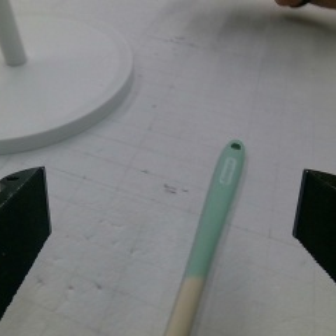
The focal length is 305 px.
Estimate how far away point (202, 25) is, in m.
0.353
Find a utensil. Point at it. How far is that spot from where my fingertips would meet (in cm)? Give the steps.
Where the fingertips would meet: pixel (167, 188), depth ≈ 11.4 cm
Utensil: pixel (209, 227), depth ≈ 17.4 cm
Ahead = object depth − fingertip depth = 17.4 − 11.4 = 6.0 cm
Right of the fingertips ≈ 2.9 cm
Down from the fingertips ≈ 2.6 cm
Straight-line distance = √(ahead² + right² + down²) = √(6.0² + 2.9² + 2.6²) = 7.2 cm
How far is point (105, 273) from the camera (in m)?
0.157
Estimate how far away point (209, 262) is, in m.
0.162
